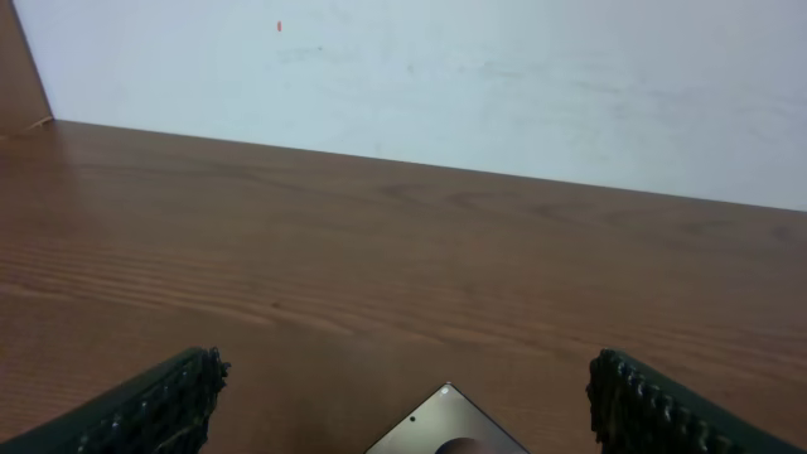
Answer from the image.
How much approach distance remains between the fingertips and the phone? Measure in millimetres. A rough figure will do. Leave out the unit.
99
What planar move lines the claw up with the phone, no forward motion? Measure in millimetres. A rough figure will do. Leave out the unit. Positive means right and up.
[25, -147]
